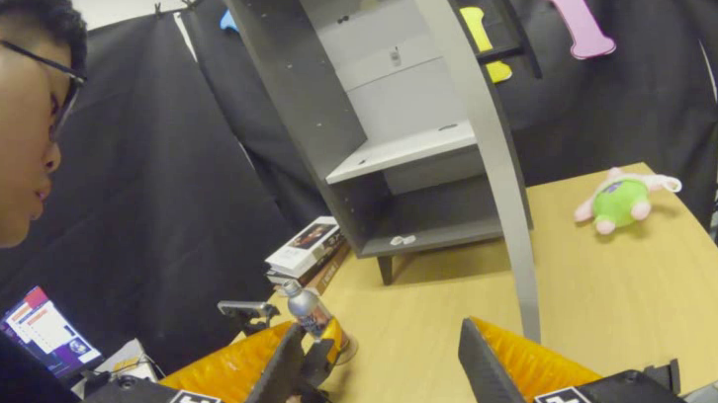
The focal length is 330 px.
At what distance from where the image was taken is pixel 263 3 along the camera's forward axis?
0.534m

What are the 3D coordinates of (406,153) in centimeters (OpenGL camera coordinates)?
(7.8, 8.9, -51.1)

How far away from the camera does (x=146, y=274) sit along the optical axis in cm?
86.8

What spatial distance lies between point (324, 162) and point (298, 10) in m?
0.451

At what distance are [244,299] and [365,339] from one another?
0.612 m

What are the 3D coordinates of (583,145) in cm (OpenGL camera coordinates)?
(66.3, 19.2, -75.8)

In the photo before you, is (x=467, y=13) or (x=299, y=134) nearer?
(x=299, y=134)

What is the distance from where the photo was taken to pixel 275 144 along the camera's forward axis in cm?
99.2

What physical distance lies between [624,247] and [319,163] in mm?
646

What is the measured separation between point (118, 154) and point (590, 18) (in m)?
1.493

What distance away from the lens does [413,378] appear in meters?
0.446

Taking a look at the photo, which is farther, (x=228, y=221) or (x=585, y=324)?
(x=228, y=221)

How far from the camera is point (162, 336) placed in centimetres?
90.6

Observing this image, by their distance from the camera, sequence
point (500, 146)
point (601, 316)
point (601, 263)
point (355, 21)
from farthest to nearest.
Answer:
point (355, 21) → point (601, 263) → point (601, 316) → point (500, 146)

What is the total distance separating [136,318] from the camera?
852mm

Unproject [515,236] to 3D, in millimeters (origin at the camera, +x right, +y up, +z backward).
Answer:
(112, -28, -206)

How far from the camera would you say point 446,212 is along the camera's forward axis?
0.641 meters

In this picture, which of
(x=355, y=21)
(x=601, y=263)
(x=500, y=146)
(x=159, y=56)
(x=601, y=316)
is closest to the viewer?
(x=500, y=146)

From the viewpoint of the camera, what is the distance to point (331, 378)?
513 millimetres

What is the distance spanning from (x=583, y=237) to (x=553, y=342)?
289 millimetres

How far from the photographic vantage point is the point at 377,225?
71.3 cm

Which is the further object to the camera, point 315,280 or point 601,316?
point 315,280

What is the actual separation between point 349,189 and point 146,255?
0.749 meters
